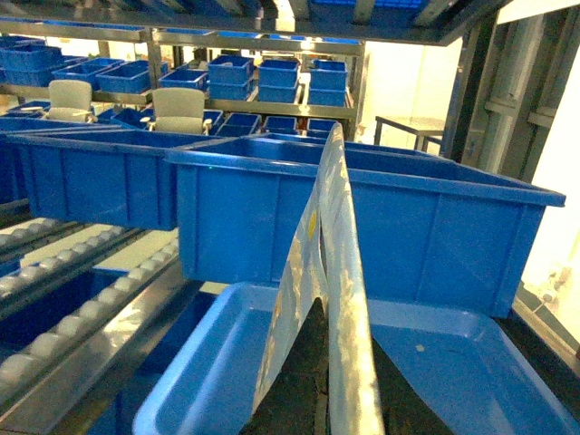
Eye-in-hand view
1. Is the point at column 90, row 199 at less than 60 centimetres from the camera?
no
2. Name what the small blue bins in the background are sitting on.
Shelves of a rack
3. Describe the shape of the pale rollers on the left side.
Short and rounded
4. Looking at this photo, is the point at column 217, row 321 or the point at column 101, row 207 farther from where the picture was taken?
point at column 101, row 207
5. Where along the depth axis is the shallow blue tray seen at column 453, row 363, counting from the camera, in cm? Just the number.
39.2
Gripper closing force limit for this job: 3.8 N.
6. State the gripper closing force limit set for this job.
The gripper closing force limit is 3.8 N.
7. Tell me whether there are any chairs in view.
Yes, there are pale chairs in the background.
